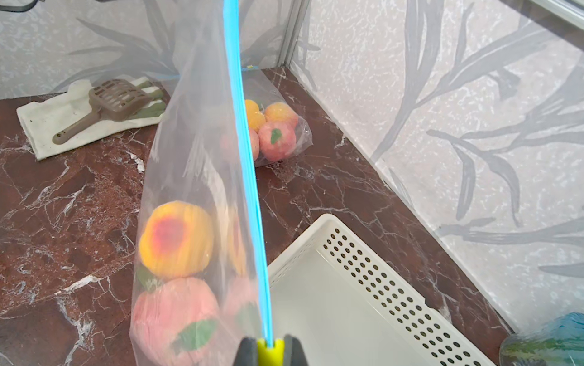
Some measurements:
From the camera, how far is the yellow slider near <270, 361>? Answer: From where the picture was taken, the yellow slider near <270, 361> is about 9.0 cm away.
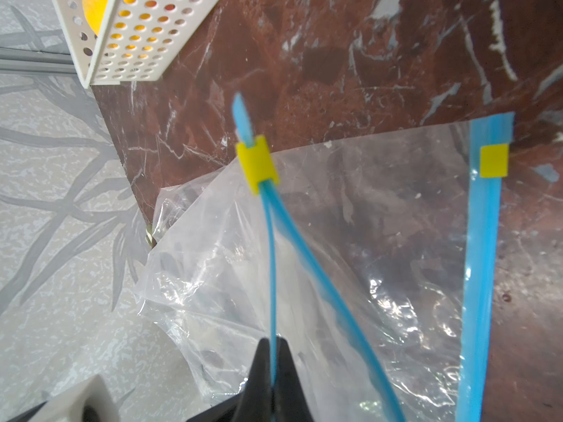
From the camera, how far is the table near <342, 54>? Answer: From where the picture was taken, the table near <342, 54> is about 14.9 cm away.
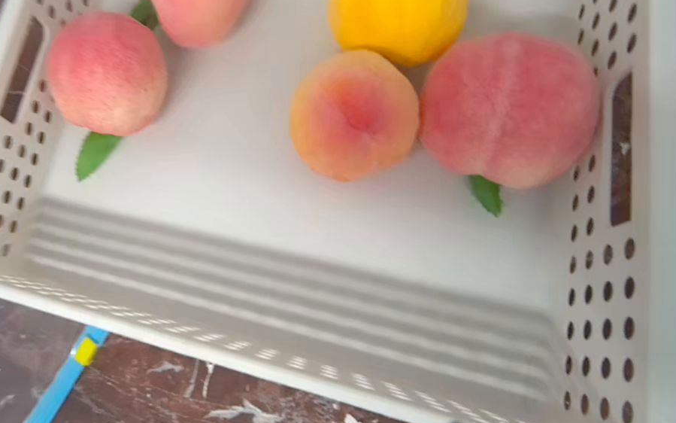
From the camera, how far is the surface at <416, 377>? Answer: From where the picture was taken, the surface at <416, 377> is about 30.6 cm away.
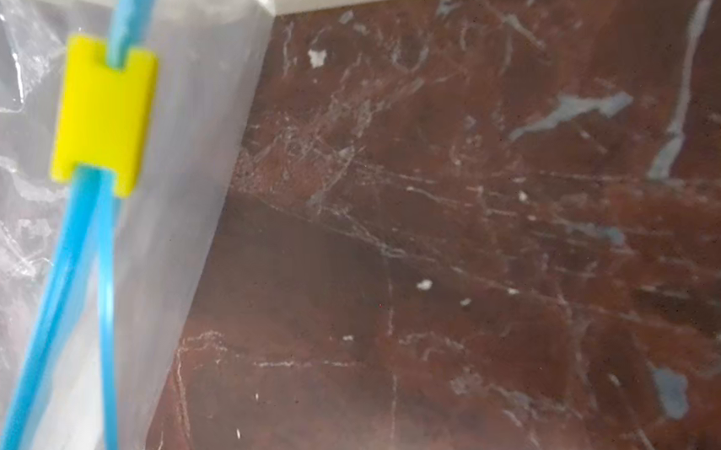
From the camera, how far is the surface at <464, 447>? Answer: From where the picture was taken, the surface at <464, 447> is about 14.3 cm away.
